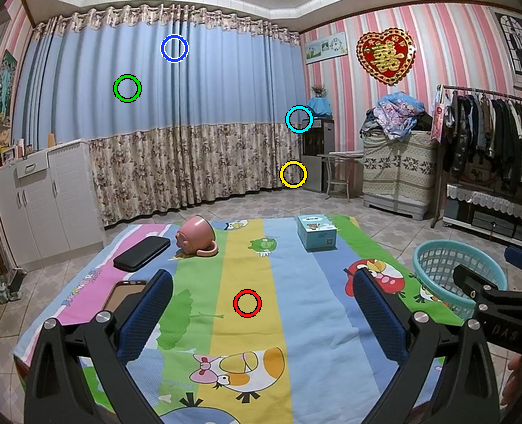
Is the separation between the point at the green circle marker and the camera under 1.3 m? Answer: No
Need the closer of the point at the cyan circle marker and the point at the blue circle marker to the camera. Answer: point at the blue circle marker
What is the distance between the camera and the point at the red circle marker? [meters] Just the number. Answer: 0.32
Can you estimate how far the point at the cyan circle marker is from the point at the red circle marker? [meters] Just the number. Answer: 3.21
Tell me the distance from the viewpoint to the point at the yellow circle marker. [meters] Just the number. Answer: 3.23
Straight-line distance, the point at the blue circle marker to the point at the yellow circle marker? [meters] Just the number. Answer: 2.41
